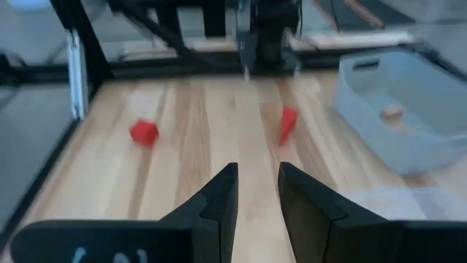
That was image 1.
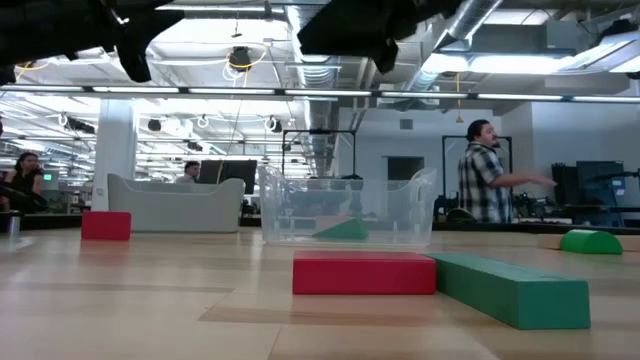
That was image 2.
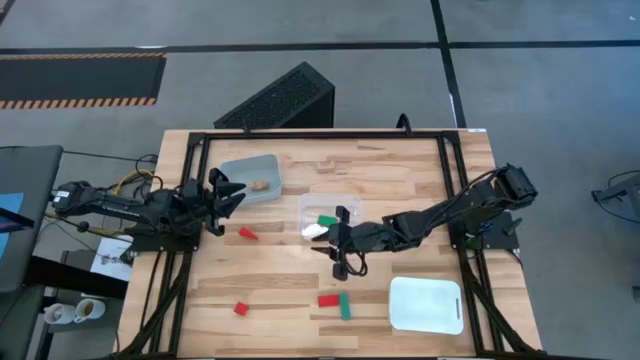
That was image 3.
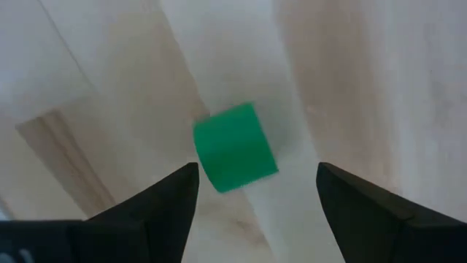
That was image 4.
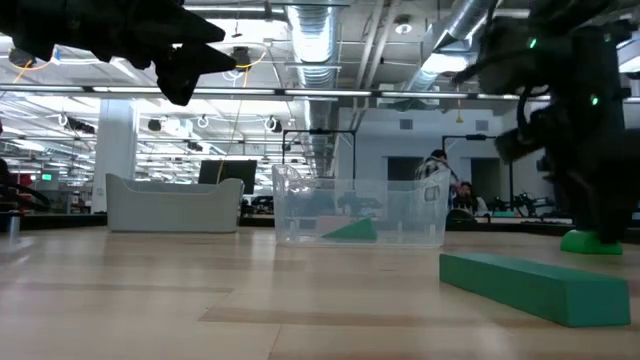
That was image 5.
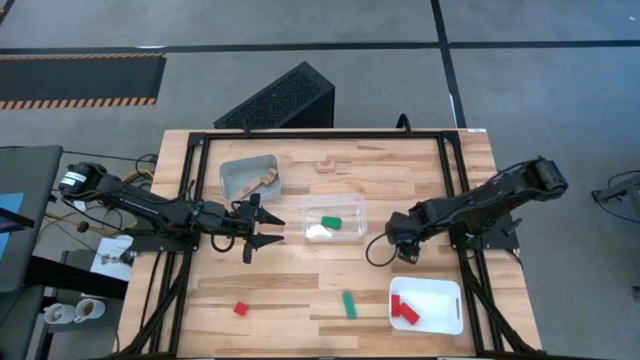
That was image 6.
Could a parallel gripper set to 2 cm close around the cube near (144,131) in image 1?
No
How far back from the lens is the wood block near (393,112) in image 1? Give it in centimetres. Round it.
Somewhere near 39 cm.
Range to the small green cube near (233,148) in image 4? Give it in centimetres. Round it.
About 10 cm from the camera.
